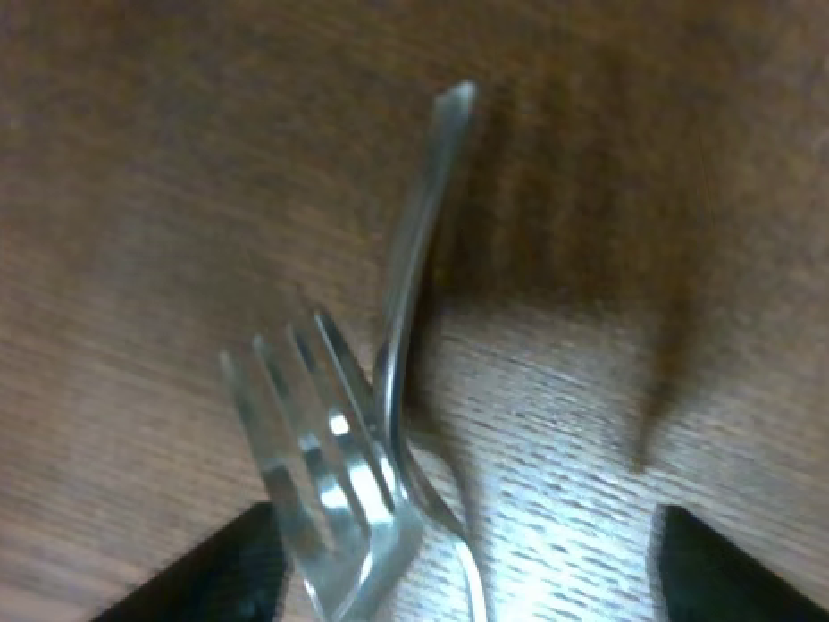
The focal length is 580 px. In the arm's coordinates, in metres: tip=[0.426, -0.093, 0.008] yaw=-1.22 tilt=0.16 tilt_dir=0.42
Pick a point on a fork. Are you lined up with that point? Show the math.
Fork: pixel (326, 483)
Going straight down, the gripper lands at: (463, 483)
Gap right in the image ≈ -0.025 m
Gap up in the image ≈ 0.001 m
Image right, in the arm's axes = (cos(yaw), sin(yaw)) = (cos(-1.22), sin(-1.22)) = (0.344, -0.939)
Image up, in the arm's axes = (-sin(yaw), cos(yaw)) = (0.939, 0.344)
Move = gap right × image right + gap up × image up = -0.025 × (0.344, -0.939) + 0.001 × (0.939, 0.344) = (-0.008, 0.024) m
New position = tip + move = (0.426, -0.093) + (-0.008, 0.024) = (0.418, -0.069) m
Distance to move = √((-0.008)² + 0.024²) = 0.025 m
Lined up (within 0.02 m)? 0.025 ≥ 0.02, so no
